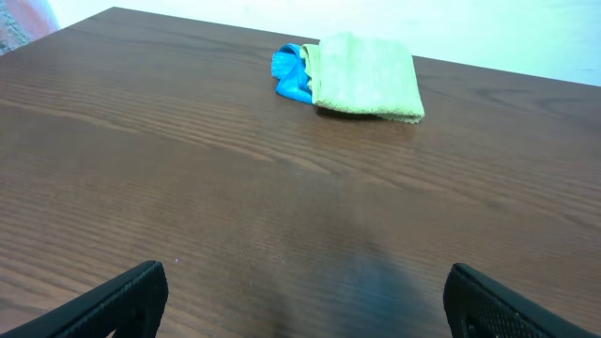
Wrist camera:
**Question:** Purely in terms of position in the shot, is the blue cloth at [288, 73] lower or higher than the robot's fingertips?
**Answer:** Higher.

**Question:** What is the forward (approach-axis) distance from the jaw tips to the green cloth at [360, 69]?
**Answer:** ~33 cm.

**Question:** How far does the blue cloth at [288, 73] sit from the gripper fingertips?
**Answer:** ~37 cm.

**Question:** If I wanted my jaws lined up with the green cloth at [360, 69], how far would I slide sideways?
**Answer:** Right 7 cm.

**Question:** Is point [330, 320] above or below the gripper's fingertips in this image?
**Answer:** Below.

